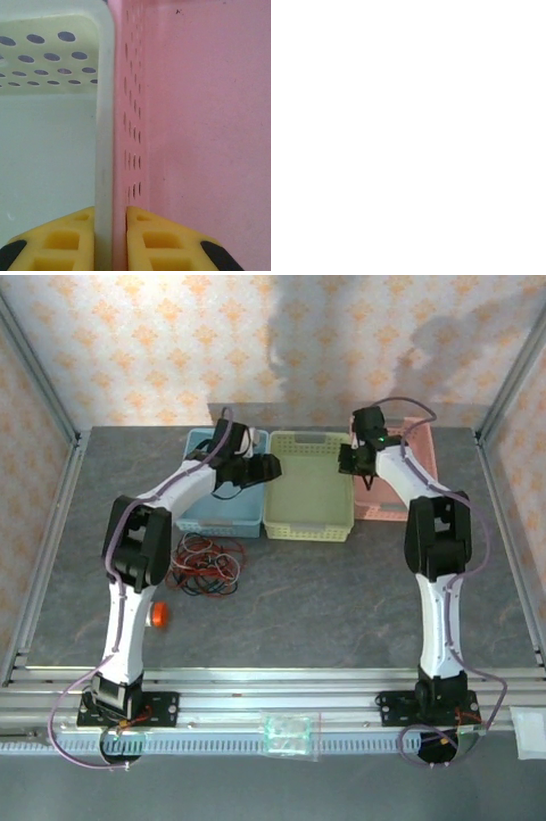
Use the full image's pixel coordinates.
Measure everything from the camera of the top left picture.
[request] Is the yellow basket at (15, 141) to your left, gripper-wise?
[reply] Yep.
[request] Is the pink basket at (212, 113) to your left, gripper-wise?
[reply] Nope.
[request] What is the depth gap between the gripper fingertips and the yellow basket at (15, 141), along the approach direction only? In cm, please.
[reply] Around 8.4 centimetres forward.
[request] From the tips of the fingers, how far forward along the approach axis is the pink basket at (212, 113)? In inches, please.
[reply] 2.7 inches ahead.
